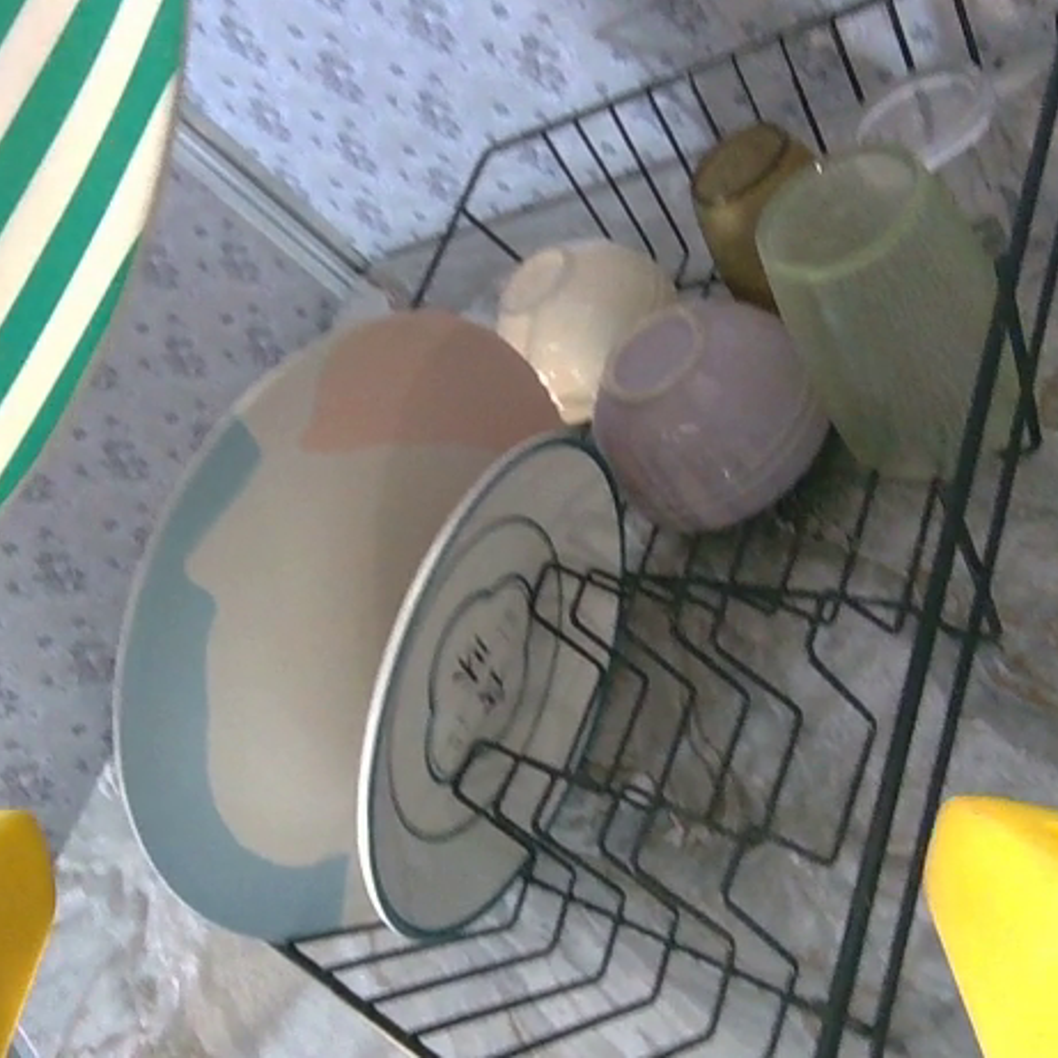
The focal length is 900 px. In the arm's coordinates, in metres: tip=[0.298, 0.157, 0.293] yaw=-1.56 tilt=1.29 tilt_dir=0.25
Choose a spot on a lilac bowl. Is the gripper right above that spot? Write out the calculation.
Lilac bowl: pixel (710, 416)
Spot straight below the gripper: below the image
Gap right in the image ≈ -0.025 m
Gap up in the image ≈ 0.252 m
Image right, in the arm's axes = (cos(yaw), sin(yaw)) = (cos(-1.56), sin(-1.56)) = (0.011, -1.000)
Image up, in the arm's axes = (-sin(yaw), cos(yaw)) = (1.000, 0.011)
Move = gap right * image right + gap up * image up = -0.025 * (0.011, -1.000) + 0.252 * (1.000, 0.011) = (0.252, 0.028) m
Goal = tip + move = (0.298, 0.157) + (0.252, 0.028) = (0.550, 0.185) m
Length of the move = sqrt(0.252^2 + 0.028^2) = 0.254 m
Lined up (within 0.02 m)? 0.254 >= 0.02, so no
